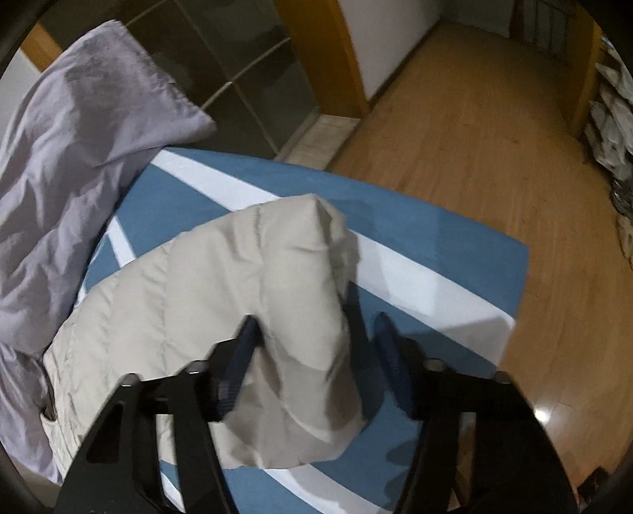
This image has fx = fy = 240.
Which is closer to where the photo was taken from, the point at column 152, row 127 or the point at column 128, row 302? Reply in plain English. The point at column 128, row 302 is nearer the lens.
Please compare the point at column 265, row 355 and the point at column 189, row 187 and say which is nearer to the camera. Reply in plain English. Should be the point at column 265, row 355.
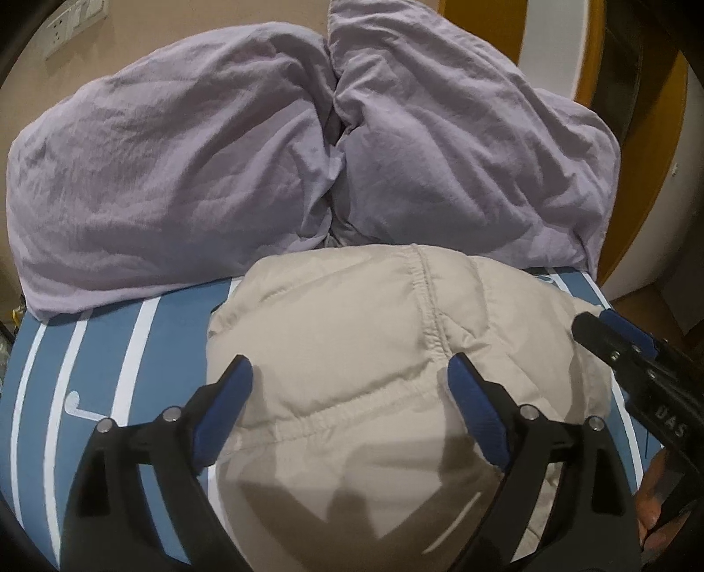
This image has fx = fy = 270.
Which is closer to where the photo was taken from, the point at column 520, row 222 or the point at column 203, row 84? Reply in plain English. The point at column 203, row 84 is nearer the lens.
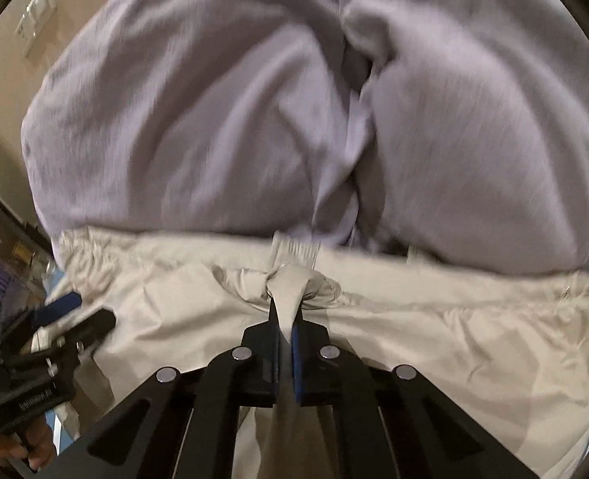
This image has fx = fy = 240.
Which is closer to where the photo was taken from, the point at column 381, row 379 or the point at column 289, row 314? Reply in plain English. The point at column 381, row 379 is nearer the lens.
